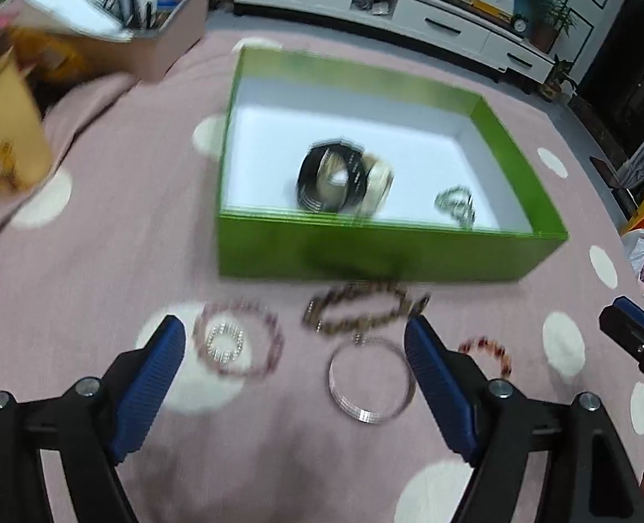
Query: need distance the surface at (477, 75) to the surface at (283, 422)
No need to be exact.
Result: 88 in
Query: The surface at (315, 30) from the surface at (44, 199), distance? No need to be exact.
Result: 69 in
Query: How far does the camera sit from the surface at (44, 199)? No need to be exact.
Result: 8 in
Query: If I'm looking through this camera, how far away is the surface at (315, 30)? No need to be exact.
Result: 59 in
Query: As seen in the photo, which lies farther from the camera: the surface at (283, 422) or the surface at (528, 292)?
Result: The surface at (528, 292)
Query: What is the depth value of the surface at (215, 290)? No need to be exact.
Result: 9 in
